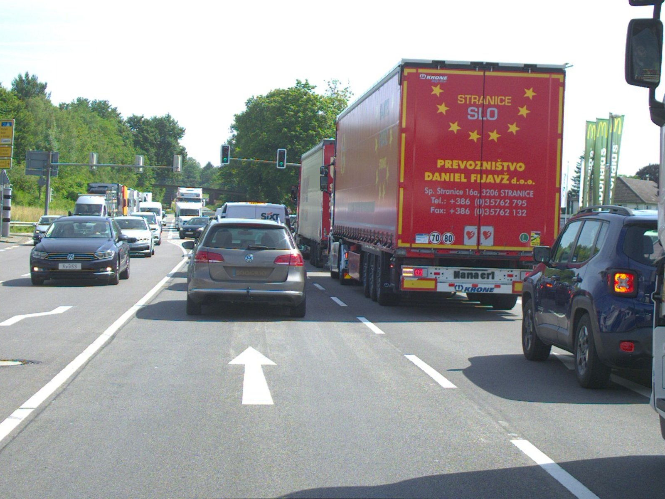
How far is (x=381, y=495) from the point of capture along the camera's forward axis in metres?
7.75

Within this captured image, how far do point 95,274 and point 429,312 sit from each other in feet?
32.2

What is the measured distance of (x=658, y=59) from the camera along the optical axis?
8.83 m

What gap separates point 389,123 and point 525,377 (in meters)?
12.7

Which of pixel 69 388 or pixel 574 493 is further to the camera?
pixel 69 388

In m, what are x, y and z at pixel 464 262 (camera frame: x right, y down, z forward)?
(2.39, 0.23, 25.87)

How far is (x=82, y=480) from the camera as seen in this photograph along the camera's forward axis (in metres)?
8.11

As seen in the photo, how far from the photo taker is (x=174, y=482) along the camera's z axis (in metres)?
8.08

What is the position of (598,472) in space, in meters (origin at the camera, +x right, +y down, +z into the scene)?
(1.60, 1.33, 8.58)

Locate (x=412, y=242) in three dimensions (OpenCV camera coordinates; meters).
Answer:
(1.24, -0.11, 22.10)

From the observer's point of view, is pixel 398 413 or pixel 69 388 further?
pixel 69 388

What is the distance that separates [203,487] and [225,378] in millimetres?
5169

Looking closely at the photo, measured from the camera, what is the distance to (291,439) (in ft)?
31.6

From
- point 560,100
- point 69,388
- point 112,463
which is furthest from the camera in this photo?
point 560,100

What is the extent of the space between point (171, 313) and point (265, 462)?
485 inches

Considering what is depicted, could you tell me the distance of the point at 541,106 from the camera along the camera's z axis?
22126 millimetres

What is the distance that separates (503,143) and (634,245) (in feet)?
32.2

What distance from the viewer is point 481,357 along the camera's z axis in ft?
50.9

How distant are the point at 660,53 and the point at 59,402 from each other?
18.0 ft

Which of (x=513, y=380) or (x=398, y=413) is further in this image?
(x=513, y=380)

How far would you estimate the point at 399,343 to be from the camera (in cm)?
1697

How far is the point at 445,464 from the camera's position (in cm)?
876

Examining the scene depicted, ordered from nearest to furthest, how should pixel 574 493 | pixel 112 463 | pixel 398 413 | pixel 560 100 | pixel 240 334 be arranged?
pixel 574 493 → pixel 112 463 → pixel 398 413 → pixel 240 334 → pixel 560 100
